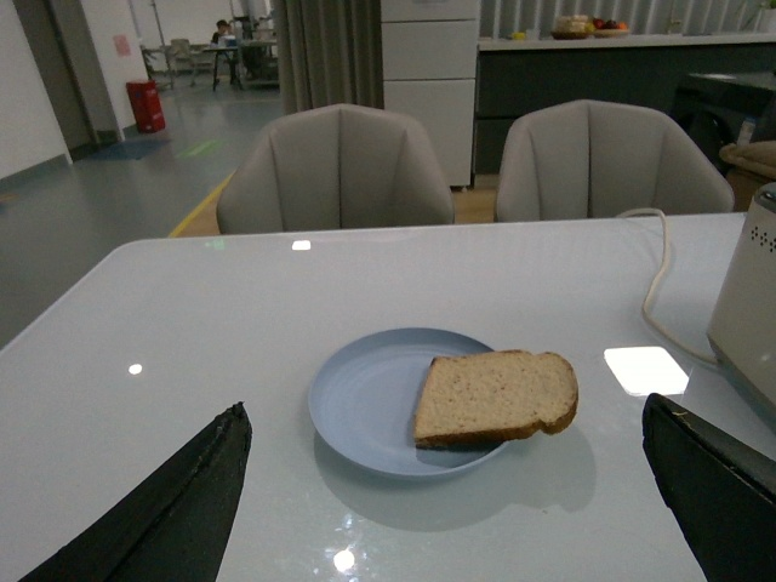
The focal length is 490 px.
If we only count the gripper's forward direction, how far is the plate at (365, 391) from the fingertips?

roughly 11.5 in

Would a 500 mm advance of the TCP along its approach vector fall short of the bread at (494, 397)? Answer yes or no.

no

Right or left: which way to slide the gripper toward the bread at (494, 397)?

right

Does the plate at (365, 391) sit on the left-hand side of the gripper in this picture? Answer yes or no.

yes

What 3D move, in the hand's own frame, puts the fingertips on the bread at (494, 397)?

right by 3.3 in, down by 8.5 in, forward by 9.5 in

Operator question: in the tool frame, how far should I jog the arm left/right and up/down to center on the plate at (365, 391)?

left by 1.2 in, down by 9.9 in

